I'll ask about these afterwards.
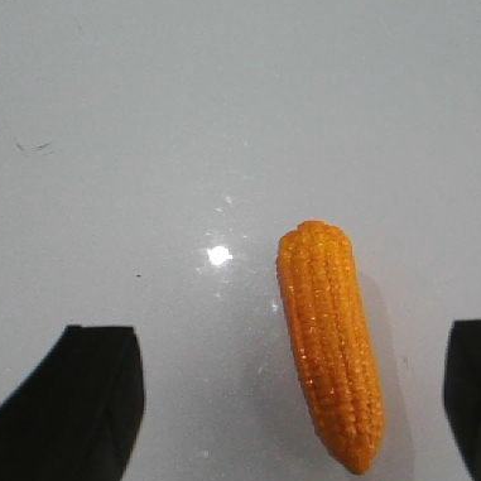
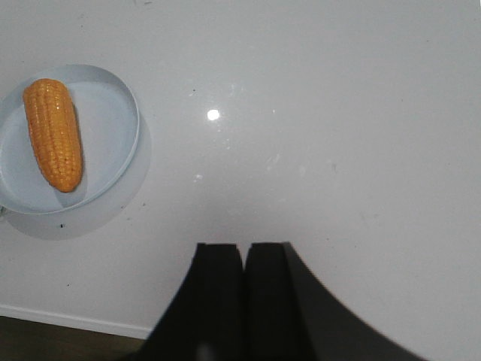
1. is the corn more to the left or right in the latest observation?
left
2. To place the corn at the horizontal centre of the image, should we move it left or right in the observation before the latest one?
left
